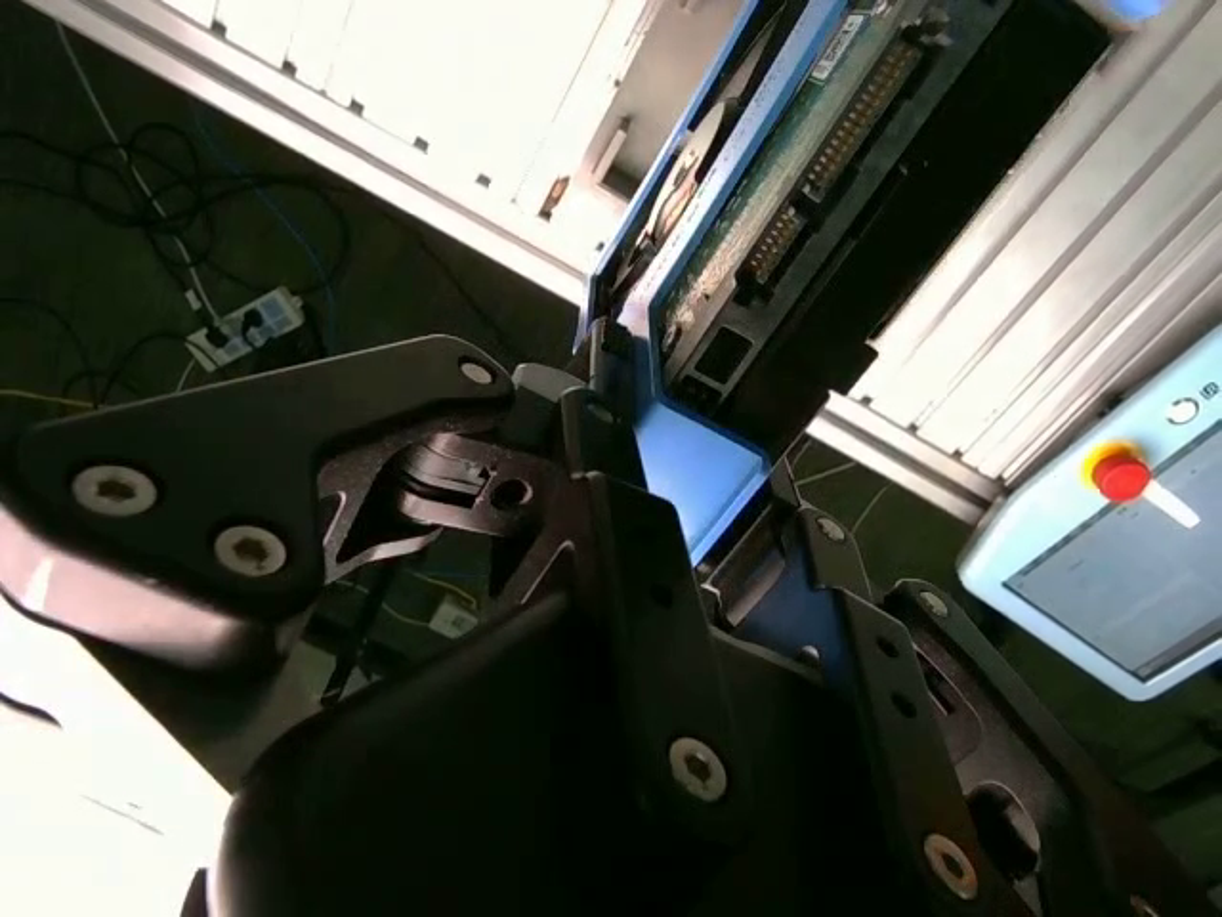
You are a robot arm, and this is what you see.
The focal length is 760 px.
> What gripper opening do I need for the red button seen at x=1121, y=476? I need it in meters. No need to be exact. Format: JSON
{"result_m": 0.03}
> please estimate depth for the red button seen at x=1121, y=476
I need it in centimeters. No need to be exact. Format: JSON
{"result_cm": 45}
